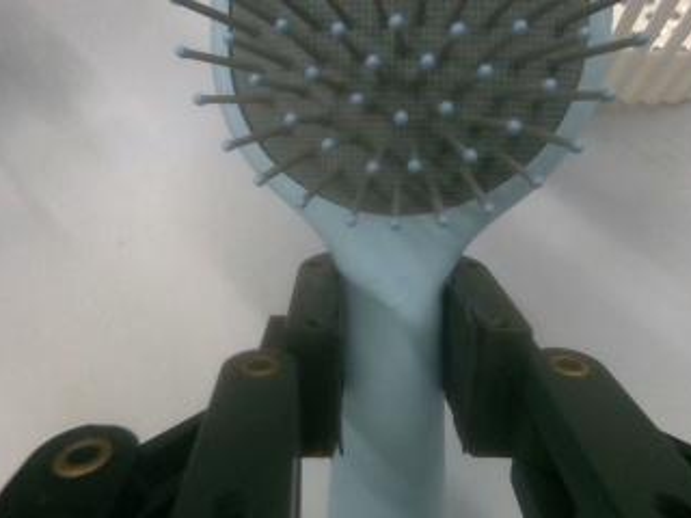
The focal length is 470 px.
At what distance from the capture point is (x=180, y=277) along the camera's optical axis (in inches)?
7.29

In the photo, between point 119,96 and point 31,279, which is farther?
point 119,96

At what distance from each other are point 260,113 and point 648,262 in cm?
14.5

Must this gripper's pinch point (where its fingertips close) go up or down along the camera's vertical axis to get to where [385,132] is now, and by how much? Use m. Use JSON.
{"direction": "up", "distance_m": 0.028}

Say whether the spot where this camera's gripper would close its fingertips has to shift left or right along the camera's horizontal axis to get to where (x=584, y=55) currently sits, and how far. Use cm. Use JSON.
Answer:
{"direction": "right", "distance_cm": 2.8}

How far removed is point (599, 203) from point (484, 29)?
0.120 meters

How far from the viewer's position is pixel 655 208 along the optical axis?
16.6cm

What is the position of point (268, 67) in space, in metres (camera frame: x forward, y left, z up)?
(0.080, 0.013, 0.033)

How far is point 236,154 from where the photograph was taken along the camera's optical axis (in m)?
0.201

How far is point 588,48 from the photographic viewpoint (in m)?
0.072

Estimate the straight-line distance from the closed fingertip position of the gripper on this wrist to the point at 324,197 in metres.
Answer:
0.034

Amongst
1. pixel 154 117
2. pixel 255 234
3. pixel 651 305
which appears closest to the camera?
pixel 651 305

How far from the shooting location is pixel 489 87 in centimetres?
7.7

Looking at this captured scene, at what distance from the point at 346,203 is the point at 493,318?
3.2cm

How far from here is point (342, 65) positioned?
7.8 centimetres

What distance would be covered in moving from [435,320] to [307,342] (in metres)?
0.027

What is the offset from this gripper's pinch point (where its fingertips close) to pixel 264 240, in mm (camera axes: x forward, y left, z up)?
(73, 41, 14)

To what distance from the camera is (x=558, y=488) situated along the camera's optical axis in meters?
0.062

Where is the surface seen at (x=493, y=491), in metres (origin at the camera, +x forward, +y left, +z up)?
(0.145, -0.046, -0.072)

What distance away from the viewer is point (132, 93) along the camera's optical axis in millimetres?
222

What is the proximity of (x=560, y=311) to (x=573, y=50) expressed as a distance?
10.7cm

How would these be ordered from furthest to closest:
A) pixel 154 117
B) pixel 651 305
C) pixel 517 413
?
pixel 154 117
pixel 651 305
pixel 517 413

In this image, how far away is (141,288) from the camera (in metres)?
0.186

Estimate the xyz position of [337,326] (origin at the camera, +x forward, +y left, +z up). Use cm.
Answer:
(7.6, 0.1, -1.1)

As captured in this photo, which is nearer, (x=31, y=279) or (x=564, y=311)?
(x=564, y=311)

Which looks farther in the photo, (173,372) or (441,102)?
(173,372)
